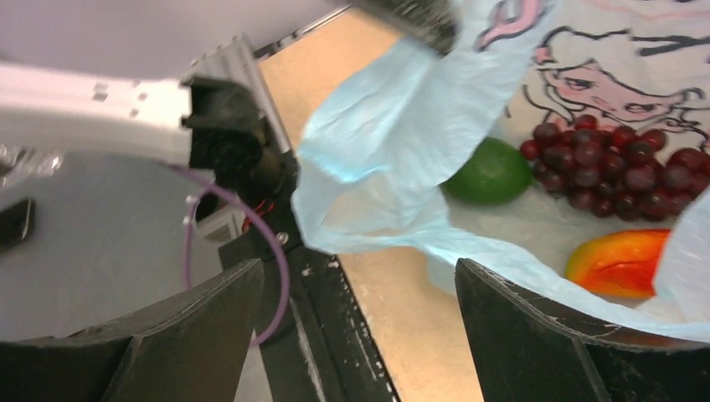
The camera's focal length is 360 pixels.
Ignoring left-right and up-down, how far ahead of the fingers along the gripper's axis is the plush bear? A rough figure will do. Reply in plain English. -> No plush bear in view, so I can't say.
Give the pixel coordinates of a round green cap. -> I don't see the round green cap anywhere in the frame.
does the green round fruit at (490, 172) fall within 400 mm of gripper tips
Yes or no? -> Yes
